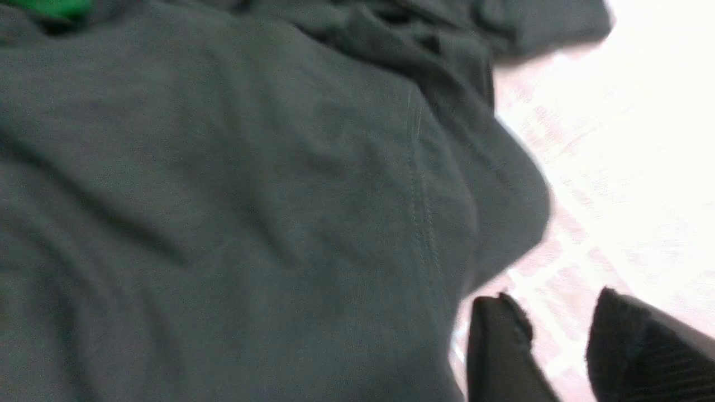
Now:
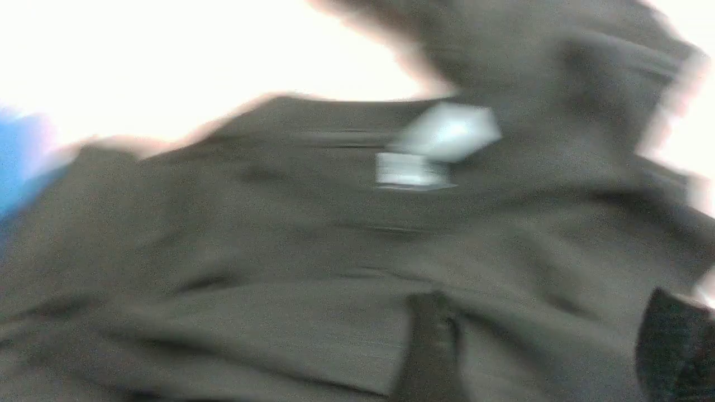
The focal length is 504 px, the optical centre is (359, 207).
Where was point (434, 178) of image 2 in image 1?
out of view
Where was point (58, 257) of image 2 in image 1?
out of view
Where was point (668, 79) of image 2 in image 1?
out of view
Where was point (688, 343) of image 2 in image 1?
on the gripper
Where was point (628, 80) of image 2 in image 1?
out of view
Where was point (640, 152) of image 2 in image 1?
out of view
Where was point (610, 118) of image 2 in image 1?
out of view
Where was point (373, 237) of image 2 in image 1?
out of view
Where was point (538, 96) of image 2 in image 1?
out of view
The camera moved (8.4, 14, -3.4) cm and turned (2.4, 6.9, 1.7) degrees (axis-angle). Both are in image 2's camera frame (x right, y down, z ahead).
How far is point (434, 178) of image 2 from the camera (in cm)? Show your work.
Same point in image 1: out of view, so can't triangulate
Estimated depth ≈ 30.5 cm
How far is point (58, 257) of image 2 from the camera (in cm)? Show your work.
Same point in image 1: out of view, so can't triangulate
Estimated depth ≈ 28.8 cm
